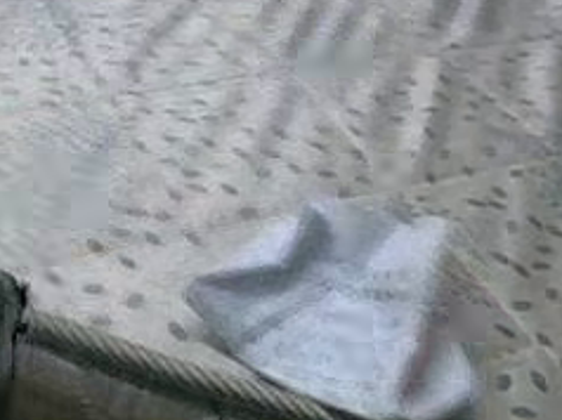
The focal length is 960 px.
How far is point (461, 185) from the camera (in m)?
0.459
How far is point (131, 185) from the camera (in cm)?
42.5
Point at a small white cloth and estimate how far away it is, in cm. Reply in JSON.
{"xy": [336, 307], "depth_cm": 35.8}
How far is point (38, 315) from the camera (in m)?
0.363
